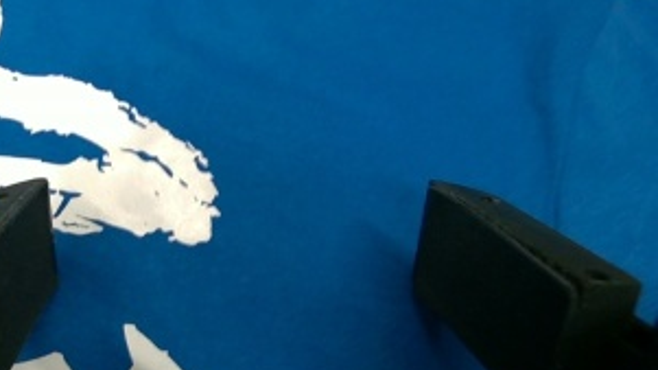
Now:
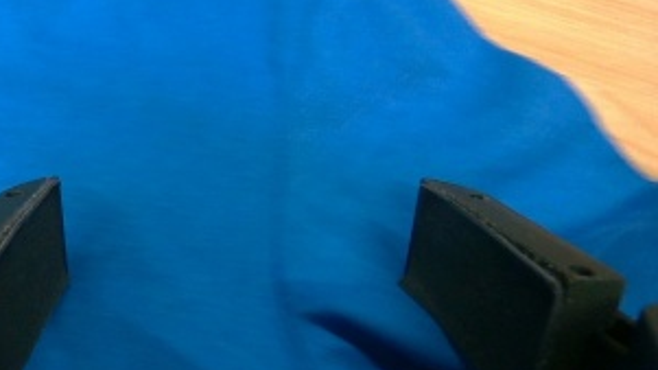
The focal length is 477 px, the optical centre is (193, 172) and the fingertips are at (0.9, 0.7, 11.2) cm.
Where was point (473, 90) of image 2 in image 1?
out of view
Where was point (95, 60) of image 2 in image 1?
[341, 73]
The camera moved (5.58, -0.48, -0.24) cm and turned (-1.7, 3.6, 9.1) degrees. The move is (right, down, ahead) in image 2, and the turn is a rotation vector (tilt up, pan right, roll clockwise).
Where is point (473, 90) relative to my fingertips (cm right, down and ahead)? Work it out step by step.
In image 1: out of view, so can't triangulate
Depth ≈ 12.7 cm
Right of the camera = (x - centre x) · depth / focal length = (473 - 193) · 12.7 / 477 = 7.5 cm
Down from the camera = (y - centre y) · depth / focal length = (90 - 172) · 12.7 / 477 = -2.2 cm
Offset = (right, down, depth) - fingertips = (7.5, -2.2, 12.7) - (0.9, 0.7, 11.2) = (6.6, -2.9, 1.5) cm
Between the fingers? no
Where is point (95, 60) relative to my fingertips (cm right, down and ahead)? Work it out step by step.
In image 1: (341, 73)
Lens distortion: small
Corrected for the turn = (341, 73) rotated by (1.7, -3.6, -9.1) degrees = (291, 40)
Disparity in x = 291 - 95 = 196 px
Pixels from centre = 291 - 193 = 98 px
Depth = (focal length · move right - pixels from centre · move ahead) / disparity = (477 · 5.58 - 98 · (-0.24)) / 196 = (2661.66 - (-23.52)) / 196 = 2685.18 / 196 = 13.7 cm
Right of the camera = (x - centre x) · depth / focal length = (95 - 193) · 13.7 / 477 = -2.8 cm
Down from the camera = (y - centre y) · depth / focal length = (60 - 172) · 13.7 / 477 = -3.2 cm
Offset = (right, down, depth) - fingertips = (-2.8, -3.2, 13.7) - (0.9, 0.7, 11.2) = (-3.7, -3.9, 2.5) cm
Between the fingers? no
